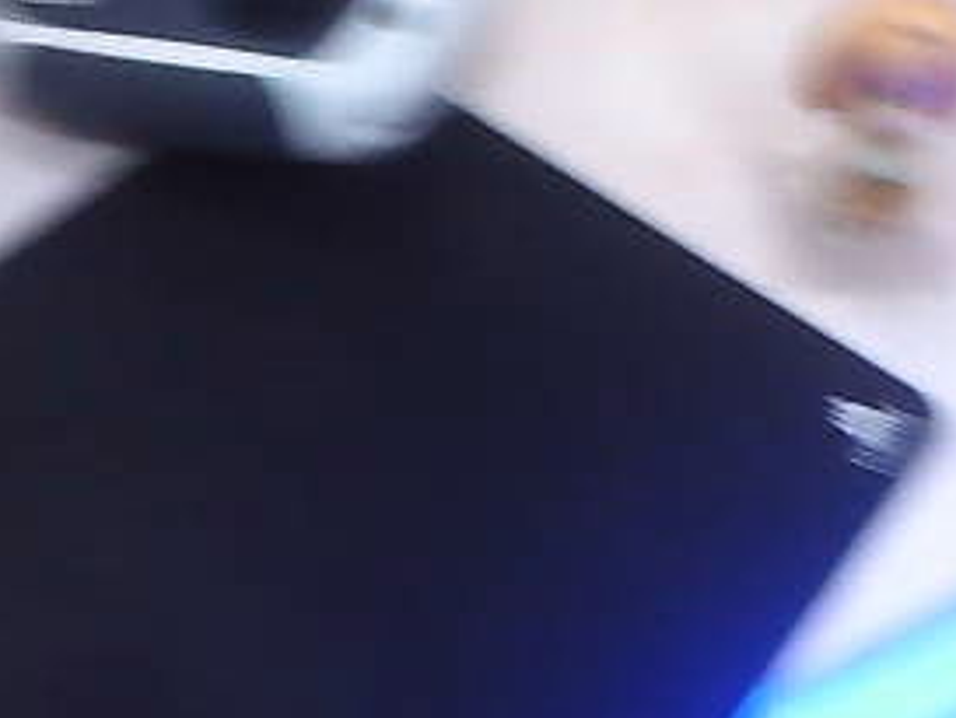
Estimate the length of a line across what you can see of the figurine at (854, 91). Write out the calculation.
Physical size ≈ 4.4 cm
Edge pixels: (802, 67), (926, 125)
Size in the image = sqrt((926 - 802)^2 + (125 - 67)^2) = 137 px
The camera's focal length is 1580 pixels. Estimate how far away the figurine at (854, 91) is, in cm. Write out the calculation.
Depth = focal length * physical size / size in the image = 1580 * 4.4 / 137 = 50.7 cm
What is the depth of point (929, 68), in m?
0.490
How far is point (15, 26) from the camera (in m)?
0.497
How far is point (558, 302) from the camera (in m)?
0.518
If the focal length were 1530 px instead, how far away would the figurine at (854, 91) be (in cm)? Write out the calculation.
Depth = focal length * physical size / size in the image = 1530 * 4.4 / 137 = 49.1 cm
